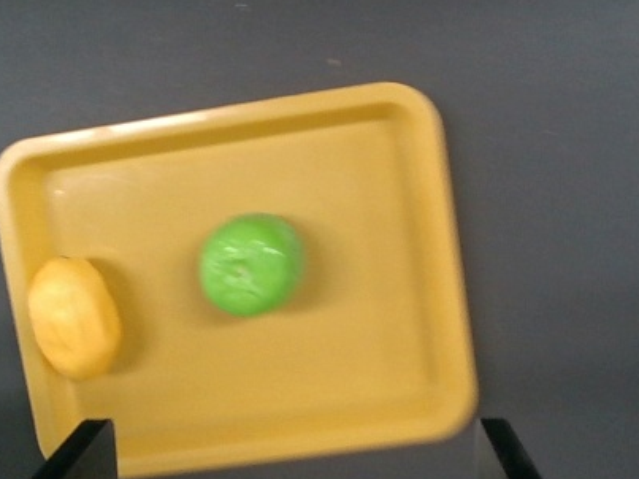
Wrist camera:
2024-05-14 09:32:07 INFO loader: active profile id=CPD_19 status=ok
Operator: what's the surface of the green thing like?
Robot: smooth and shiny
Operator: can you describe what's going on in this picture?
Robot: a yellow tray with rounded corners sits on a dark grey surface, seen from above. there's a round green item near its middle and a lumpy yellow-orange one by its left side. two dark gripper tips poke in at the bottom edge.
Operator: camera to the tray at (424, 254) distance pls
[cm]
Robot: Depth: 46.0cm.
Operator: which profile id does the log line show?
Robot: CPD_19
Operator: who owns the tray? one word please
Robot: unknown
